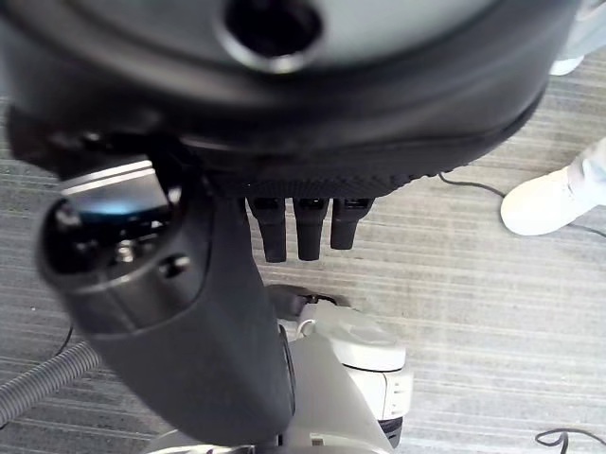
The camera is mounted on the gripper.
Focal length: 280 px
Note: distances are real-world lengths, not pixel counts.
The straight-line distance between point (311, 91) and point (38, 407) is 36 in.
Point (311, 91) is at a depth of 2 in.
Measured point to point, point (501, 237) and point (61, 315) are 37 in apart.
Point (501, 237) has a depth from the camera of 23 in.
